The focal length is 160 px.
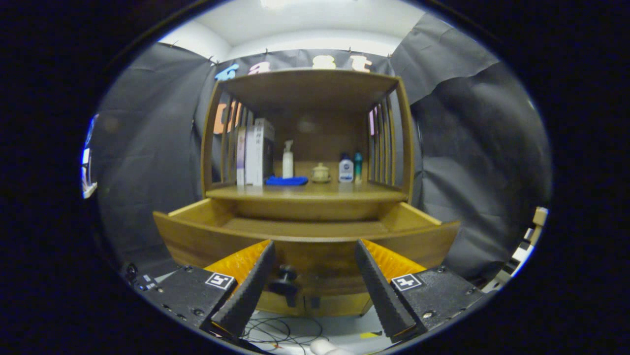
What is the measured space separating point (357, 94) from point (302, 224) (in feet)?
1.726

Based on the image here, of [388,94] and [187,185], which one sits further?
[187,185]

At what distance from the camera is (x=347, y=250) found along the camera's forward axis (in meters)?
0.170

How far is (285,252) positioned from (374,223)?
35.7 centimetres

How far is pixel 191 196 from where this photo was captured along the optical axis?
96.0cm

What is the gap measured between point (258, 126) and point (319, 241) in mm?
499

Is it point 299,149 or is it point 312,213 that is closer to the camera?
point 312,213

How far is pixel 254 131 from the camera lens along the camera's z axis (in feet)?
1.661

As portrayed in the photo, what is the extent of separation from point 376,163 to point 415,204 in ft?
1.833

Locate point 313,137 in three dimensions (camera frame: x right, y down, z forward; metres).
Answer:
(-0.025, -0.211, 0.673)

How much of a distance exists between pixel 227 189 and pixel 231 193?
0.257 ft

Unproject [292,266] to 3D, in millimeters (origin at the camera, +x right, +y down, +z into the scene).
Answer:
(-36, 128, 175)

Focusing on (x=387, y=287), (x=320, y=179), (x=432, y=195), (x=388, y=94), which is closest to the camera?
(x=387, y=287)

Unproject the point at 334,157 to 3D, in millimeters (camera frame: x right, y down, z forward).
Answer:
(65, -111, 681)

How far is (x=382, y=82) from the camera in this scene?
35.7 centimetres

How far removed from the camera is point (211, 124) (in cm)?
33.4

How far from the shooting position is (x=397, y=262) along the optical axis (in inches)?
3.62

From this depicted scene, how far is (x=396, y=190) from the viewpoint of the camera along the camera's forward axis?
41.1 cm

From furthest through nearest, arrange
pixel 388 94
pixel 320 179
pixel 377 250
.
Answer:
pixel 320 179, pixel 388 94, pixel 377 250

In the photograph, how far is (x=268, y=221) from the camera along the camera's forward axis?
0.464 metres

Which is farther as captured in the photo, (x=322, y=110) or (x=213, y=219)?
(x=322, y=110)

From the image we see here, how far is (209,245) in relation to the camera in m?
0.173

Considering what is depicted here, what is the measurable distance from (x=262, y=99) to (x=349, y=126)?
0.397m
